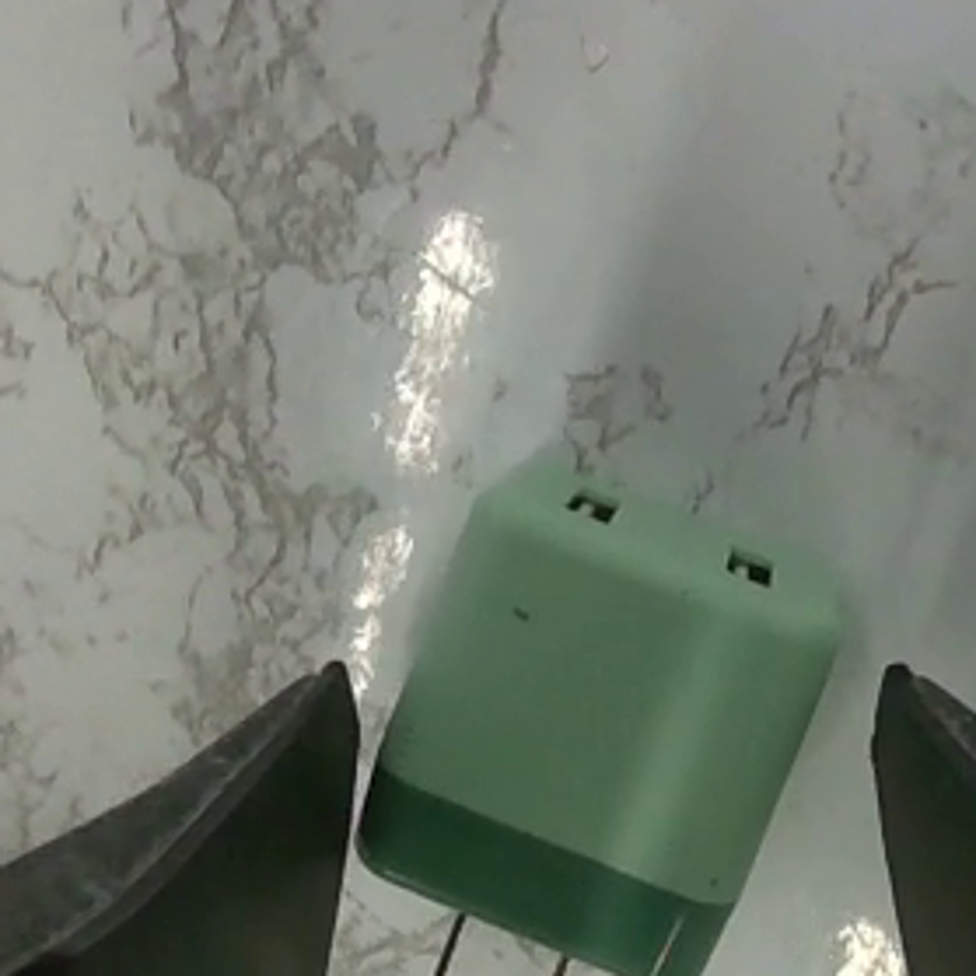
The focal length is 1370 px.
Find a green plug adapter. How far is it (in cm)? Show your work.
Position in the image: (610, 701)
Edge pixels: (417, 648), (778, 792)
Span in the image = sqrt((778 - 417)**2 + (792 - 648)**2) = 389 px
Physical span ~ 4.0 cm
Depth = focal length * physical span / span in the image = 1370 * 4.0 / 389 = 14.1 cm
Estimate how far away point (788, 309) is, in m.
0.152
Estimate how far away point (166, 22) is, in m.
0.154
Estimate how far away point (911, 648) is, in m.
0.159
